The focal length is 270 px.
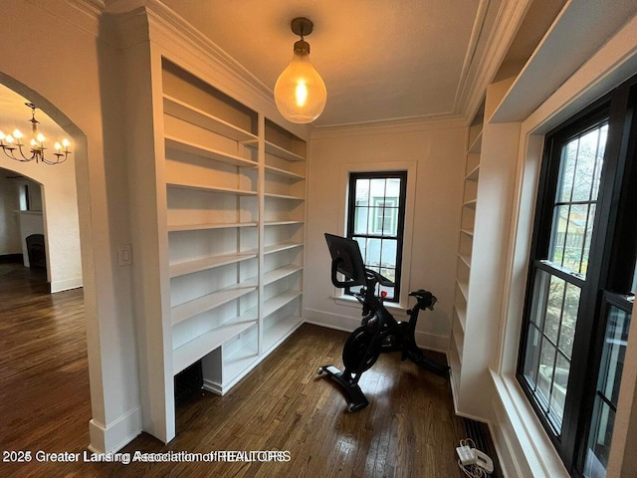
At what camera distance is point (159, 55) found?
155cm

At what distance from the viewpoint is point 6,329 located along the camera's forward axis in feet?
10.7

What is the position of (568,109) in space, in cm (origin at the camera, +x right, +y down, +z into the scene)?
(124, -64, 133)

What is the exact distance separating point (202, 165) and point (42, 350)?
8.97ft

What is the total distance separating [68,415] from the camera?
2002mm

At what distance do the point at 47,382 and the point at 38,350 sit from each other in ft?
2.58

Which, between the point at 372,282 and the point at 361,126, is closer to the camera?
the point at 372,282

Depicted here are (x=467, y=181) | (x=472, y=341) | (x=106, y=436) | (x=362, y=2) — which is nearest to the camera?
(x=362, y=2)

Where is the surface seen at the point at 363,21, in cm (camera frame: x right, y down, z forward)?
(26, -124, 152)

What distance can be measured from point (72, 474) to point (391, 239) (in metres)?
3.29

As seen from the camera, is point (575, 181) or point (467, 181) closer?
point (575, 181)

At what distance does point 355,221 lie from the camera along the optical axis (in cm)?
357

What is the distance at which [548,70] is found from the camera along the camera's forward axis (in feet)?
4.06

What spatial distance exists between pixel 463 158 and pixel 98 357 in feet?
11.7

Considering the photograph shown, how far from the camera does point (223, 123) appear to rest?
2.11m

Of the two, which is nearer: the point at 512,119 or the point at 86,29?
the point at 86,29

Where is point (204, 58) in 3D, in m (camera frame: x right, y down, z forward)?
(-0.78, -1.24, 1.83)

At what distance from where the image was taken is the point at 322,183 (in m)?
3.52

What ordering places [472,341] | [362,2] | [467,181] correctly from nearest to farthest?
[362,2]
[472,341]
[467,181]

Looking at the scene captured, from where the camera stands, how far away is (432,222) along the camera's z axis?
10.2 feet

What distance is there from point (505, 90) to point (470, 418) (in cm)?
243

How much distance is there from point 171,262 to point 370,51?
6.92 feet

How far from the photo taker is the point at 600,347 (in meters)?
1.13
